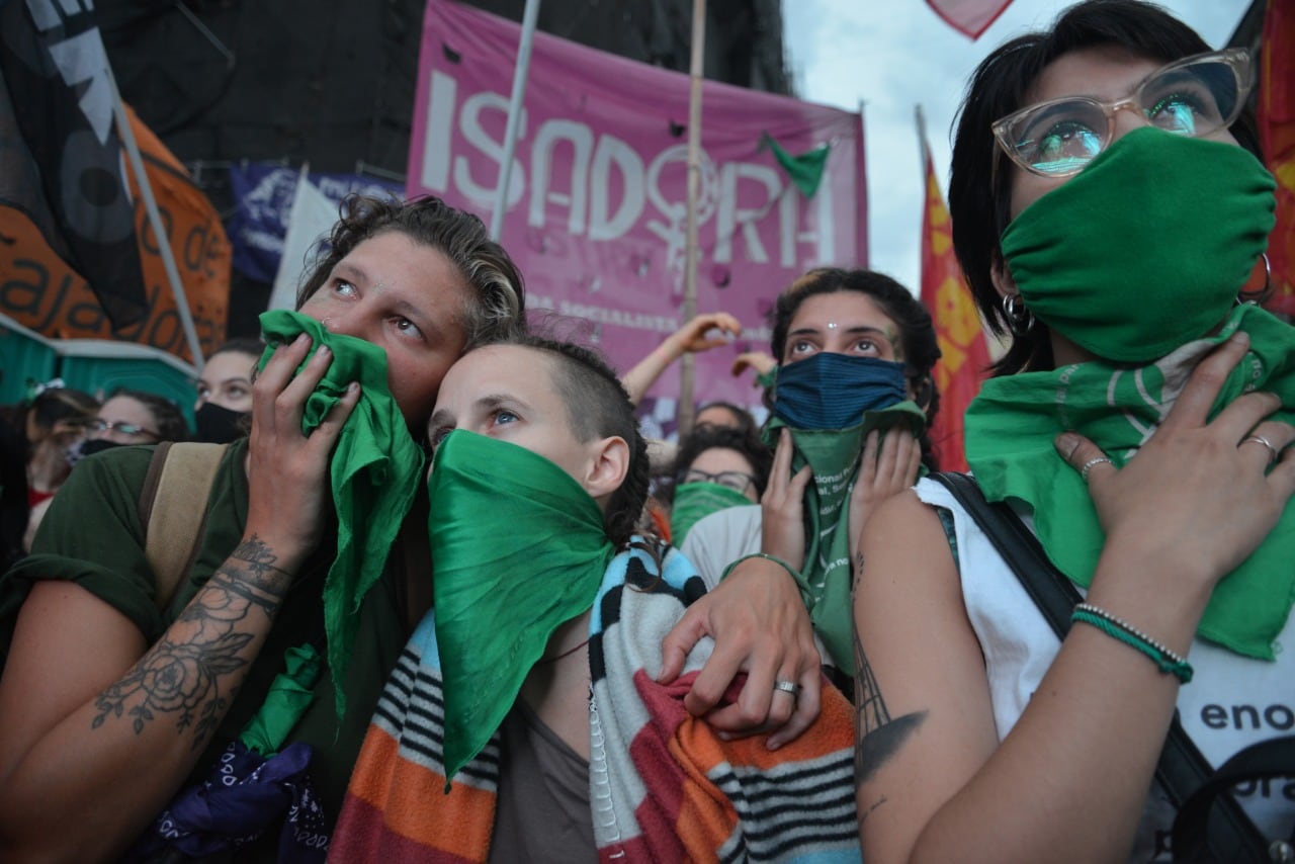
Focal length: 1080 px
[request] depth of the beaded bracelet seen at column 1133, row 640
[reply] It's about 20.8 in away.
[request] Estimate which is larger: the beaded bracelet seen at column 1133, row 640 or the clear-framed eyeglasses seen at column 1154, row 100.
[reply] Going with the clear-framed eyeglasses.
[request] Which is the more distant of the blue face mask seen at column 836, row 391 and the clear-framed eyeglasses seen at column 1154, row 100?
[reply] It's the blue face mask.
[request] Distance between the beaded bracelet seen at column 1133, row 640 and the green bandana face covering seen at column 355, row 472 please
[reply] ~19.2 in
